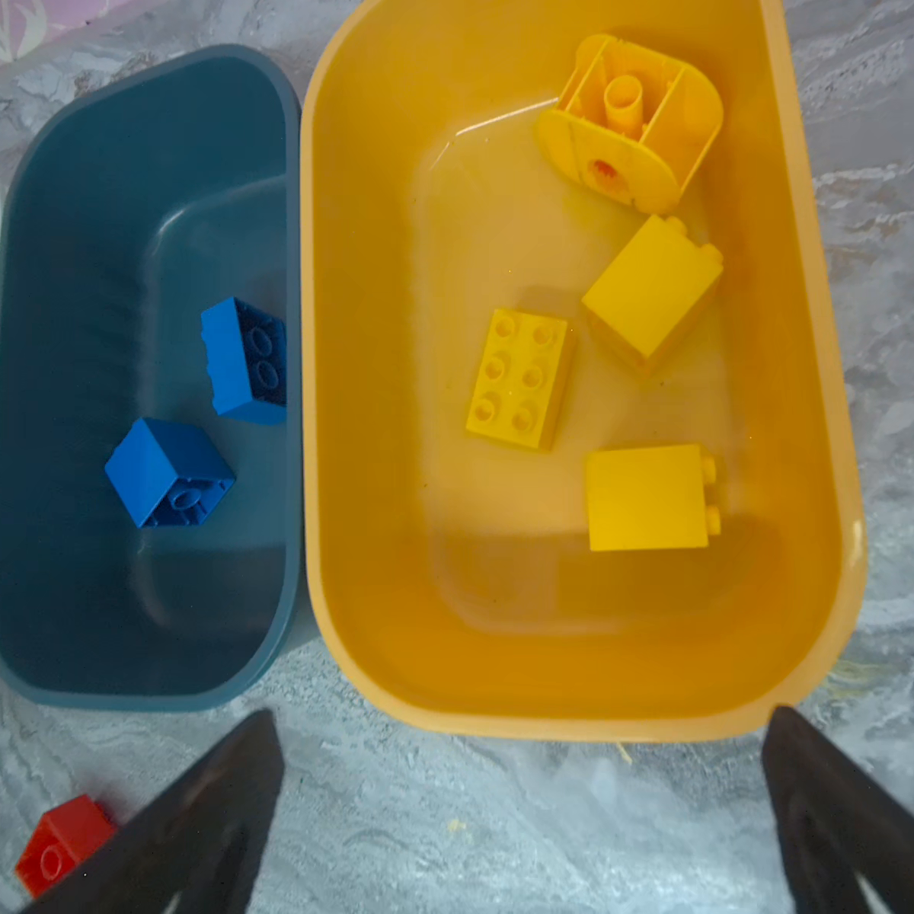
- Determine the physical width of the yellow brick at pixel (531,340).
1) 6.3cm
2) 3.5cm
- 2) 3.5cm
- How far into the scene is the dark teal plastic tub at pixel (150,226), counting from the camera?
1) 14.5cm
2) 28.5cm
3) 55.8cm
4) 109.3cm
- 2) 28.5cm
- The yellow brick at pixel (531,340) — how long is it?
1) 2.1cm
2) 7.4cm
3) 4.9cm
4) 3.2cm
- 3) 4.9cm
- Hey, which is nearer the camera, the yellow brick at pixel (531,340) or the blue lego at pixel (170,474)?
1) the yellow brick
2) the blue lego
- 1) the yellow brick
